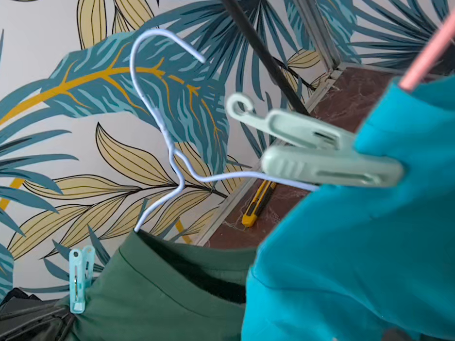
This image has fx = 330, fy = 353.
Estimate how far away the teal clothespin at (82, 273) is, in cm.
28.8
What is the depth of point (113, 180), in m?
0.710
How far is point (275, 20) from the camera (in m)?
0.785
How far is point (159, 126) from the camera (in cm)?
70.0
